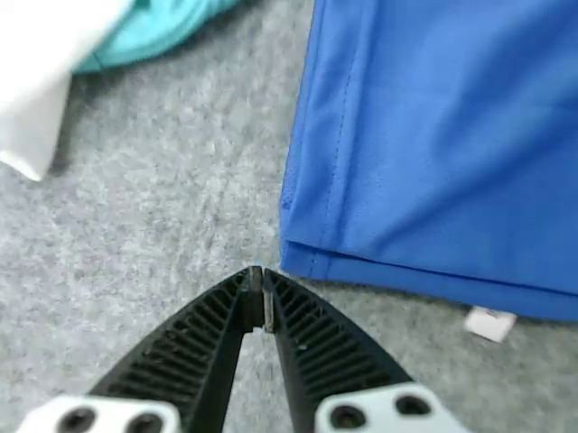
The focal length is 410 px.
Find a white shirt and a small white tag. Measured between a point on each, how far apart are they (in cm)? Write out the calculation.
White shirt: at (44, 62), depth ≈ 12.7 cm
Small white tag: at (490, 324), depth ≈ 14.4 cm
Offset in the image plane ≈ 16.9 cm
Depth offset = 14.4 - 12.7 = 1.7 cm
Straight-line distance = √(offset in the image plane² + depth offset²) = √(16.9² + 1.7²) = 17.0 cm
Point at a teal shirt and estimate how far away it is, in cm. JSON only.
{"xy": [154, 28], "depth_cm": 13.5}
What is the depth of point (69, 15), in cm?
12.8
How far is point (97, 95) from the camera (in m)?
0.154
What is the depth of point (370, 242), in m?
0.137
